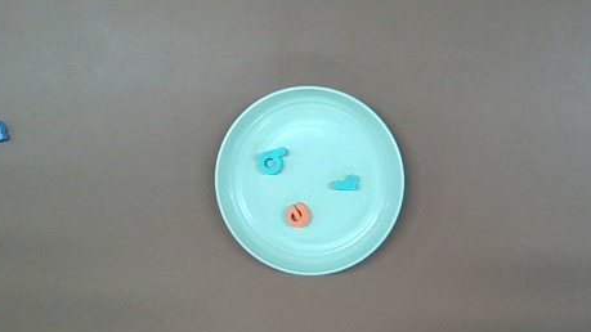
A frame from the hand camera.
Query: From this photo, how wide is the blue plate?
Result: 0.198 metres
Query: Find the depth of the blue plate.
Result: 0.537 metres
